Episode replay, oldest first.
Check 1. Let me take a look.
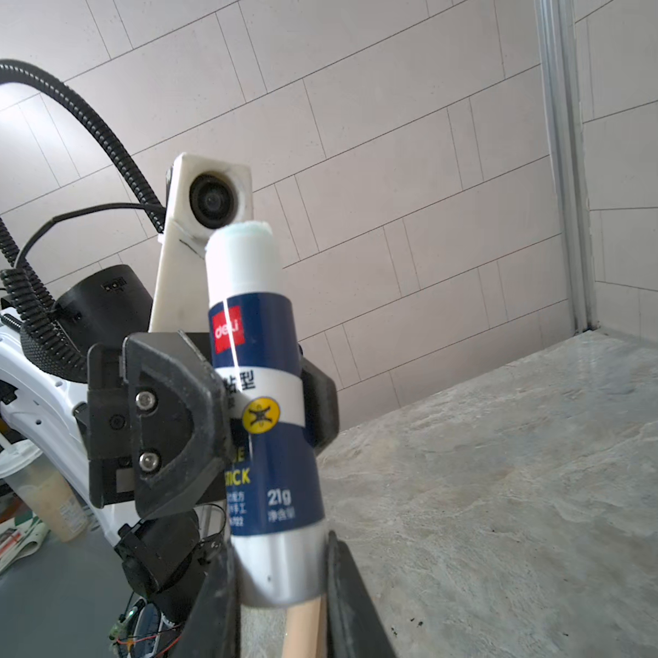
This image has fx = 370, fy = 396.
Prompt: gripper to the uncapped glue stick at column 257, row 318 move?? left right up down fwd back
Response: 0.6 centimeters to the left, then 5.2 centimeters up, then 2.8 centimeters forward.

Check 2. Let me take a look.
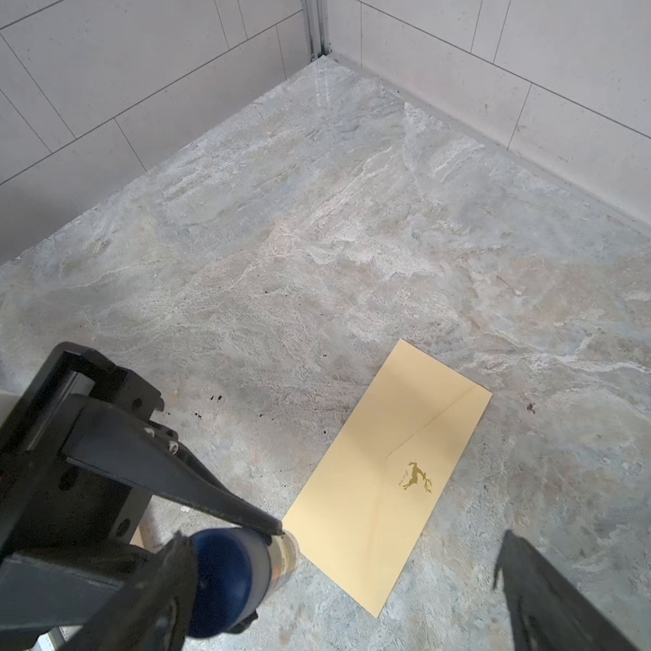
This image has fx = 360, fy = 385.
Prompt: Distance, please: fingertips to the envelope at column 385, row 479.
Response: 26.3 centimeters.

